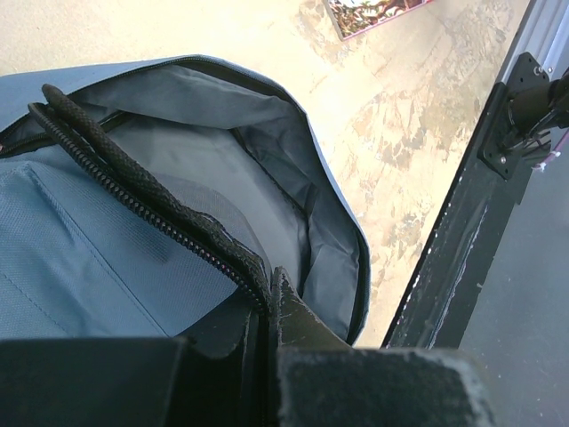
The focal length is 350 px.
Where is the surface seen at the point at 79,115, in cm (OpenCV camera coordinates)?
(-6.5, -3.1, 10.6)

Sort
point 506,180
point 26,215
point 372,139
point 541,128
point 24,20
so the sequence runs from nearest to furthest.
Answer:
1. point 26,215
2. point 24,20
3. point 372,139
4. point 541,128
5. point 506,180

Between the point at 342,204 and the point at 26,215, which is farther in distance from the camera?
the point at 342,204

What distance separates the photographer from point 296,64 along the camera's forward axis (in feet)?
1.245

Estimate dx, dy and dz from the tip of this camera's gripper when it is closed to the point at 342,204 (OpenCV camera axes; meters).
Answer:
(0.053, -0.035, 0.151)

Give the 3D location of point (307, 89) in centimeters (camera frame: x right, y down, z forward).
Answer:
(1.9, -14.1, 38.5)

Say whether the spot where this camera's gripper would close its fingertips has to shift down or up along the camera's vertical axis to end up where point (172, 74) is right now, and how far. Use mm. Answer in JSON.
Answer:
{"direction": "up", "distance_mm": 124}

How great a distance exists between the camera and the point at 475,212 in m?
0.488

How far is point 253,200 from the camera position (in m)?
0.328

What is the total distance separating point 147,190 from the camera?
4.09 inches

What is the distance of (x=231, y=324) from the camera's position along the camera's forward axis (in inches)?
3.31

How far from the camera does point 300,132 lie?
11.31 inches

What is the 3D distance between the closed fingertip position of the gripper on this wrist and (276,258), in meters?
0.187

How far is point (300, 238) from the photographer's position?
1.123 feet

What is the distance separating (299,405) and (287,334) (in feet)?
0.158

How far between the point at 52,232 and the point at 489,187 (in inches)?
20.77

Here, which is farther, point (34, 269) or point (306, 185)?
point (306, 185)

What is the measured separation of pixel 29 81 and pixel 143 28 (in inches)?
5.10

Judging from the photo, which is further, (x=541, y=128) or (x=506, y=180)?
(x=506, y=180)

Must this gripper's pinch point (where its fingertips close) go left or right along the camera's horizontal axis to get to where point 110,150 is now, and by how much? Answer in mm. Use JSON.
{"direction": "left", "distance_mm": 46}

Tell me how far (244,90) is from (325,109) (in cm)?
15.5

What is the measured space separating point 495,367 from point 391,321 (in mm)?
205

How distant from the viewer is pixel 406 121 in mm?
444

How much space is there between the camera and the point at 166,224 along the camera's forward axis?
0.105 metres

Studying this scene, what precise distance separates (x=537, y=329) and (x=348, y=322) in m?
0.419

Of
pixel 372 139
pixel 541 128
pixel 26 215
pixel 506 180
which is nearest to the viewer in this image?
pixel 26 215

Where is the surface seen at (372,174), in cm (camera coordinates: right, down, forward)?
(10.0, -5.0, 42.1)
